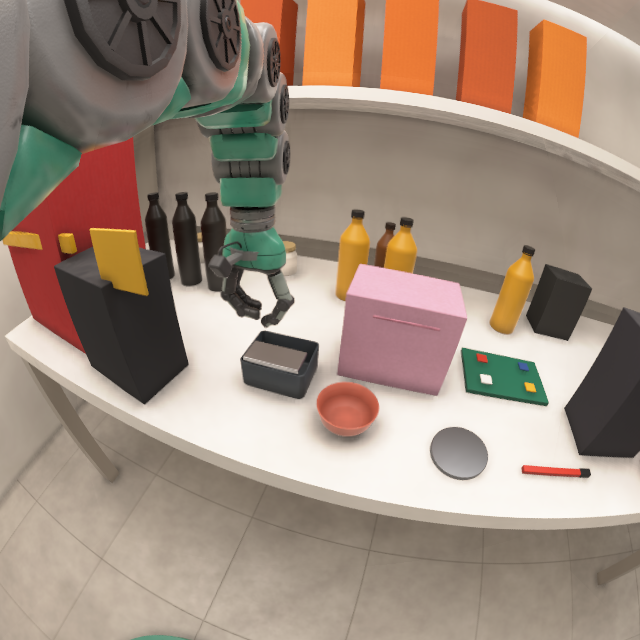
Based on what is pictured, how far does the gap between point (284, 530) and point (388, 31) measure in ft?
5.112

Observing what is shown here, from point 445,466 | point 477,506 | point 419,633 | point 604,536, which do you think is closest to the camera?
point 477,506

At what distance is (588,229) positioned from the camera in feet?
2.722

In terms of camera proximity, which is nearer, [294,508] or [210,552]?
[210,552]

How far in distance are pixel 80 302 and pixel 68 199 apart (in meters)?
0.196

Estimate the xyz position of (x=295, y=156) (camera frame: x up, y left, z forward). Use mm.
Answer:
(587, 88, 1027)

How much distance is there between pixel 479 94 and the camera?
1.812 ft

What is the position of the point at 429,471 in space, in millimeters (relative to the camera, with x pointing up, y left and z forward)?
(-233, -168, 427)

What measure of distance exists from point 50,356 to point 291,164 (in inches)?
38.56

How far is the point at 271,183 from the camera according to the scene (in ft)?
1.112

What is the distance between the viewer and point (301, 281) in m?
0.920

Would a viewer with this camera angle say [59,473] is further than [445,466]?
Yes

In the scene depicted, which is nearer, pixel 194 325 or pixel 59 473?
pixel 194 325

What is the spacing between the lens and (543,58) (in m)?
0.436

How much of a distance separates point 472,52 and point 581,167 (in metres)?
0.599

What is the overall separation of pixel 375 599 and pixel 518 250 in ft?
4.331

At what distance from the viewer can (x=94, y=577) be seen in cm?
65.4

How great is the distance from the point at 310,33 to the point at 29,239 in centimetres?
82.2

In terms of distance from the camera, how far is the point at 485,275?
1243 mm

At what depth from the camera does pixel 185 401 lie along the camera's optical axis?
51.6cm

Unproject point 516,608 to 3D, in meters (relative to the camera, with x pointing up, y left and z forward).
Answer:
(-1.047, -0.713, 0.634)

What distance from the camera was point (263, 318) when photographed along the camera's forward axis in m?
0.470

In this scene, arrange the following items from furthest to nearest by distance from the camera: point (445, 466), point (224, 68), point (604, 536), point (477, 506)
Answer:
point (604, 536), point (445, 466), point (477, 506), point (224, 68)
